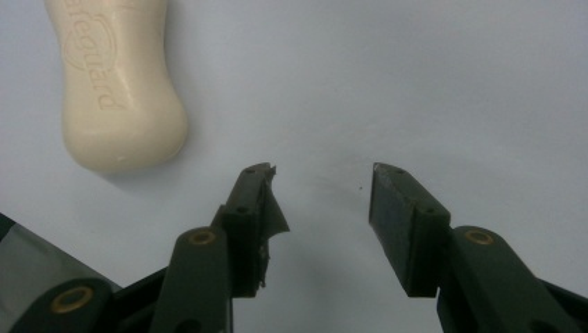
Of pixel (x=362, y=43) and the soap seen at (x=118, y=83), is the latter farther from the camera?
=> No.
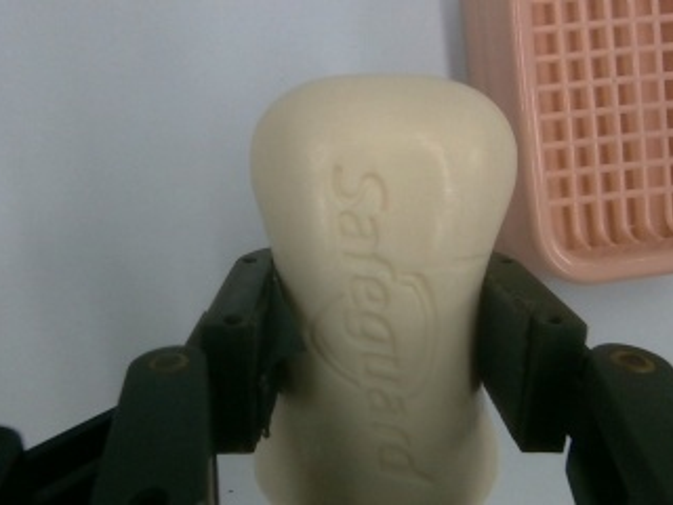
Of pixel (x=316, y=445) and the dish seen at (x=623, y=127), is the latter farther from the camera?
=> Yes.
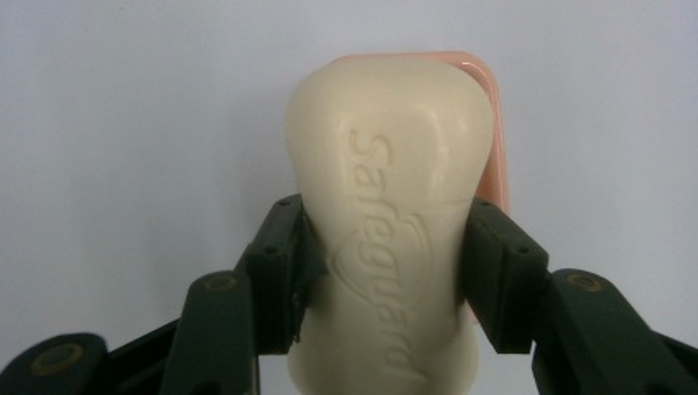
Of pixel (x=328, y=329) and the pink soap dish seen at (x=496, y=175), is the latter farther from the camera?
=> Yes.
